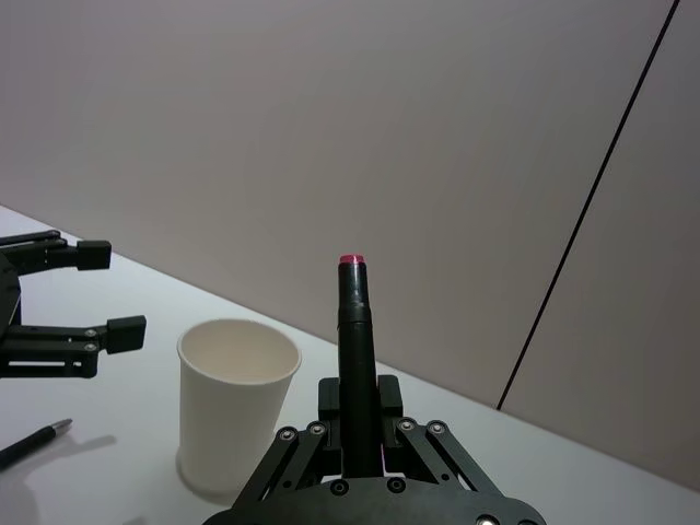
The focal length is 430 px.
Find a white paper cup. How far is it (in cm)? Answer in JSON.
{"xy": [237, 408], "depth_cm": 27.9}
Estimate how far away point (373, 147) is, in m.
0.49
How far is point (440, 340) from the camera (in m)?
0.52
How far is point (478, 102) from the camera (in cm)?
44.7
